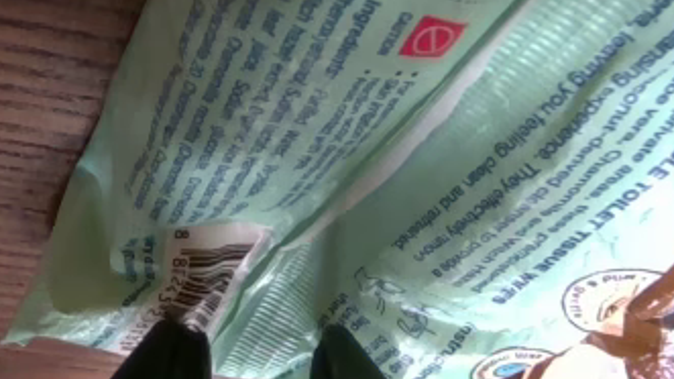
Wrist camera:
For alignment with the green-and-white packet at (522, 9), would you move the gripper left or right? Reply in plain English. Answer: The green-and-white packet at (522, 9) is positioned to the gripper's right.
